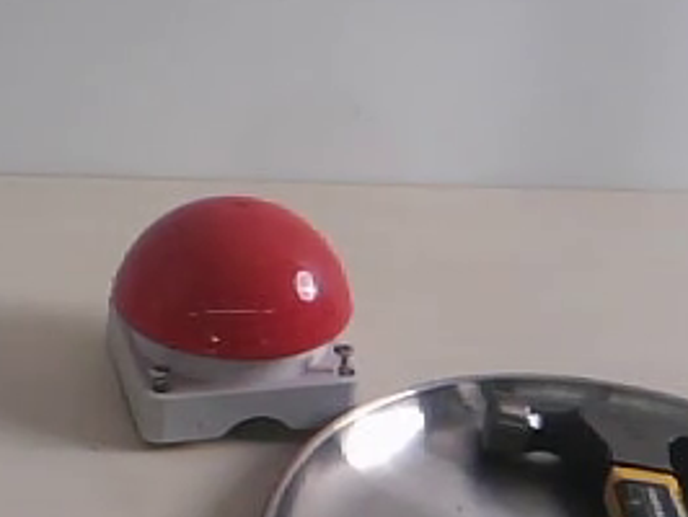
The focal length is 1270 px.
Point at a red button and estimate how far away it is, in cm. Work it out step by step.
Location: (228, 277)
Edges: (117, 277), (345, 277)
Apparent size = 345 - 117 = 228 px
Real size ≈ 8.6 cm
Depth = focal length × real size / apparent size = 1270 × 8.6 / 228 = 47.9 cm
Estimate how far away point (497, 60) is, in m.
0.66
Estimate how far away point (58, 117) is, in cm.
63.2
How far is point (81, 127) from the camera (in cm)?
63.9
